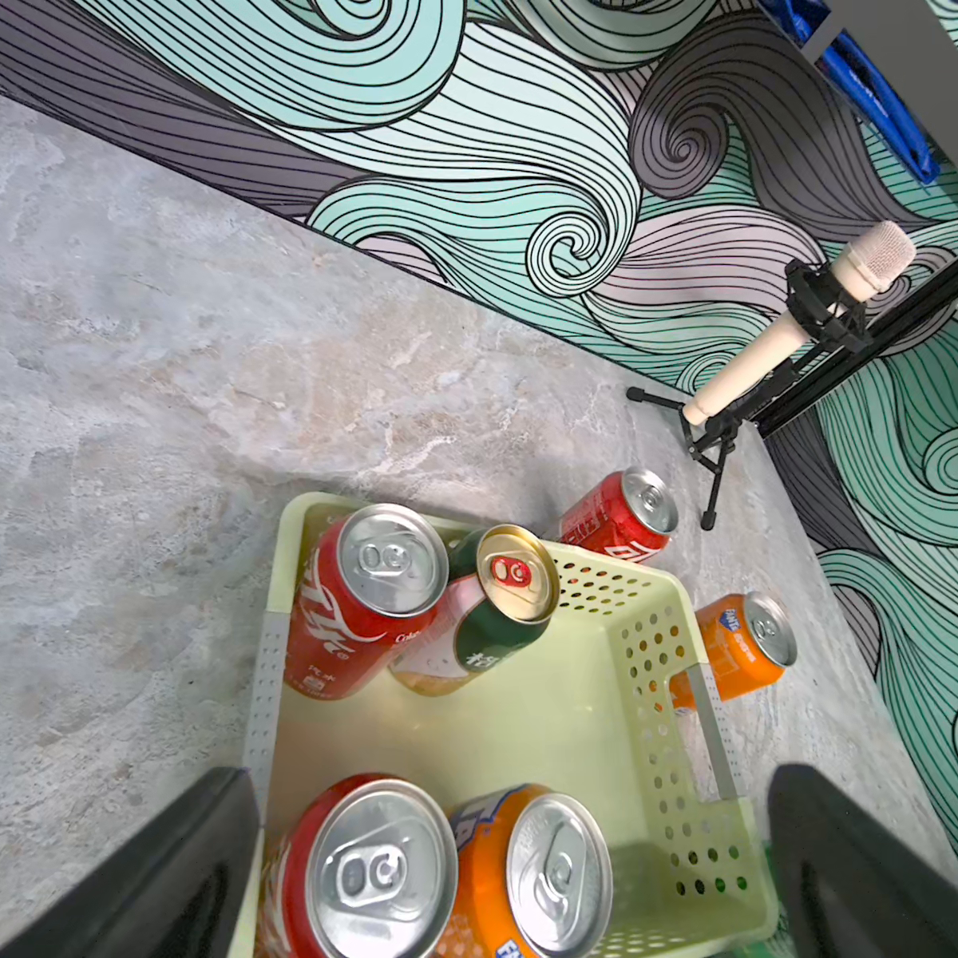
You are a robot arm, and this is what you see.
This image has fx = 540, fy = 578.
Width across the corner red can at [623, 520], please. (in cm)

7.0

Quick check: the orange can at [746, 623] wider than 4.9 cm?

yep

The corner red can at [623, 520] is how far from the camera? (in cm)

37.8

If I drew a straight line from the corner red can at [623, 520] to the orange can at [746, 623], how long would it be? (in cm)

11.1

